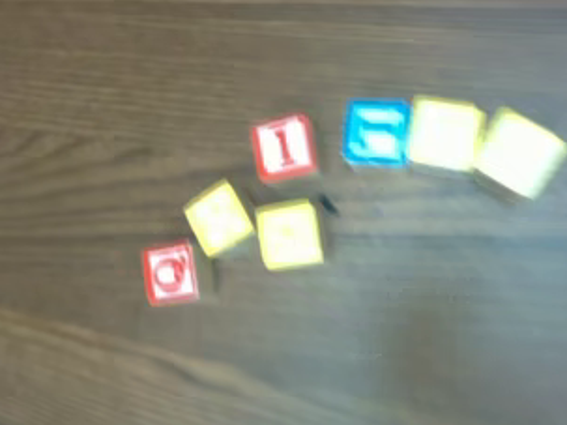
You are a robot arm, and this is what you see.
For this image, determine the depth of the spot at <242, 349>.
Close to 33.3 cm.
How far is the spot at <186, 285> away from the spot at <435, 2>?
19.6 cm
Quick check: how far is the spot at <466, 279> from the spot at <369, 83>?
I get 11.4 cm.
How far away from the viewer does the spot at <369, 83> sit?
The camera is 33.4 cm from the spot at <369, 83>.
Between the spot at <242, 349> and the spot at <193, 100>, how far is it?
Best guess: 14.7 cm.
